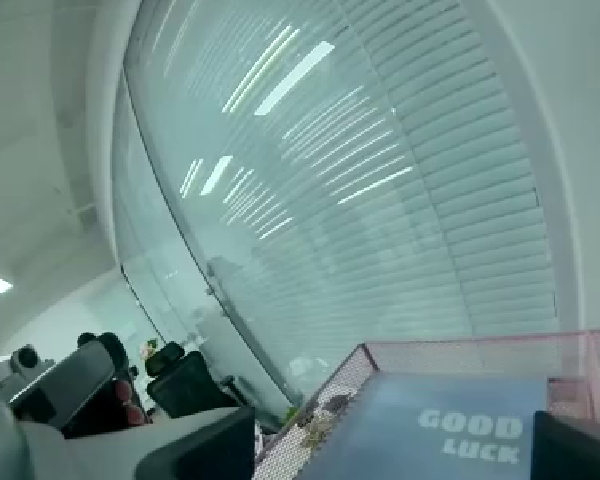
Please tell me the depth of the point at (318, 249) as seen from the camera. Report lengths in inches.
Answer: around 21 in
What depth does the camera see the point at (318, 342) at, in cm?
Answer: around 66 cm
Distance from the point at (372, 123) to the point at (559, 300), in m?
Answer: around 0.39 m
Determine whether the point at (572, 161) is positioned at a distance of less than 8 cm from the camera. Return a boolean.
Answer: false
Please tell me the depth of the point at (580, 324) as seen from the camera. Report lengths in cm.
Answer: around 17 cm
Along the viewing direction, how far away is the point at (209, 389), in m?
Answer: around 1.72 m
